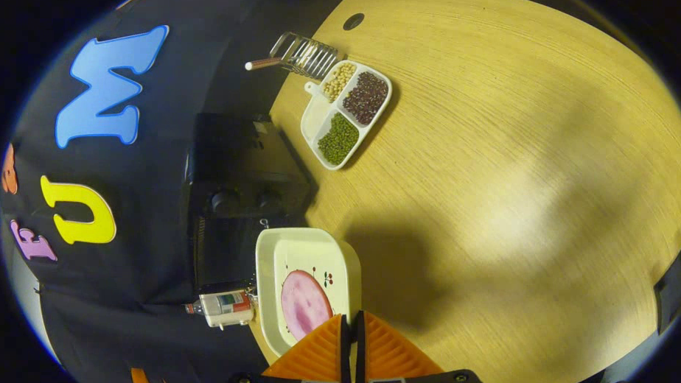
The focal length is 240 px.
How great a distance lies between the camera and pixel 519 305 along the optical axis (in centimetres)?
13.1

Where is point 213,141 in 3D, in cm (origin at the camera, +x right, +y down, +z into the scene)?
(-19.8, -9.5, 32.3)

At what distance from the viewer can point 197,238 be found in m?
0.311

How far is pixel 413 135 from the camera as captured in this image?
0.236 metres

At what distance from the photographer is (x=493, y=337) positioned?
140 millimetres

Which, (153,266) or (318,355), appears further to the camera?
(153,266)

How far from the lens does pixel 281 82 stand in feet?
1.622

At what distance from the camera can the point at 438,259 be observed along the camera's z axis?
0.670 ft

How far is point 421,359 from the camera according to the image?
73 millimetres

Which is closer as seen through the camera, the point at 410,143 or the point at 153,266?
the point at 410,143

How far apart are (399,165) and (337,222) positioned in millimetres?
133

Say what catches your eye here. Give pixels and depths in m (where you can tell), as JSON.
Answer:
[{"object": "electric oven", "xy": [239, 202], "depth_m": 0.305}, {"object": "pink food slice", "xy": [305, 304]}, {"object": "plate", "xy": [308, 257]}]

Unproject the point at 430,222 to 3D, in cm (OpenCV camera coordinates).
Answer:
(8.7, 3.2, 21.5)

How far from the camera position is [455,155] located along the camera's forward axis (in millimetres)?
198

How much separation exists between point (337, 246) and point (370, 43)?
33.4cm

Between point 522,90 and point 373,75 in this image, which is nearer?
point 522,90

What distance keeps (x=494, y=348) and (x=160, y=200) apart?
2.883 feet

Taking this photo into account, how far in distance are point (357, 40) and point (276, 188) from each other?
0.995ft
